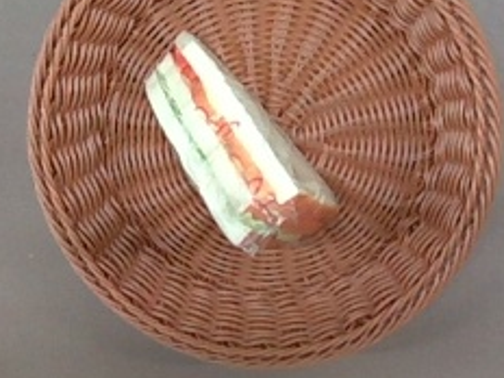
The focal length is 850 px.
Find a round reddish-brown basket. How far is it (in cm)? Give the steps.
Pixel: (359, 44)
Edge pixels: (29, 126), (500, 126)
Apparent size = 500 − 29 = 471 px
Physical size ≈ 28.9 cm
Distance = focal length × physical size ÷ apparent size = 850 × 28.9 ÷ 471 = 52.2 cm
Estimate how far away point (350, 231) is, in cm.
57.5
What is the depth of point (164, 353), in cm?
62.4
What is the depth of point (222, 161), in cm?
47.5
